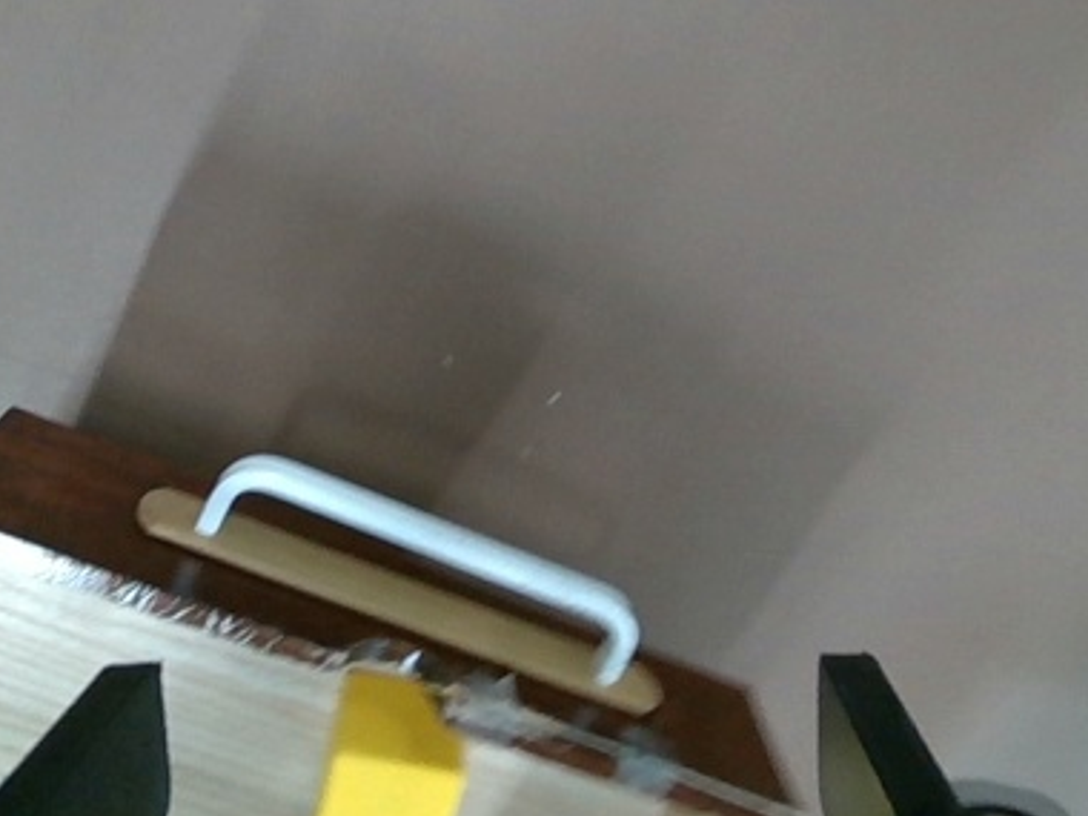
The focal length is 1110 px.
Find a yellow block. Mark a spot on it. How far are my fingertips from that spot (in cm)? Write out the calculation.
Where the fingertips would meet: at (495, 680), depth ≈ 16.4 cm
Yellow block: at (385, 771), depth ≈ 39.8 cm
Forward = object depth - fingertip depth = 39.8 - 16.4 = 23.4 cm
Right of the fingertips ≈ -5.5 cm
Down from the fingertips ≈ 11.9 cm
Distance = √(forward² + right² + down²) = √(23.4² + (-5.5)² + 11.9²) = 26.8 cm
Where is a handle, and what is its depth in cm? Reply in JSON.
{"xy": [436, 536], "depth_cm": 39.8}
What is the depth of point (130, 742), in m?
0.137
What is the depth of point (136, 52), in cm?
46.5
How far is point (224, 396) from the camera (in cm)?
52.6
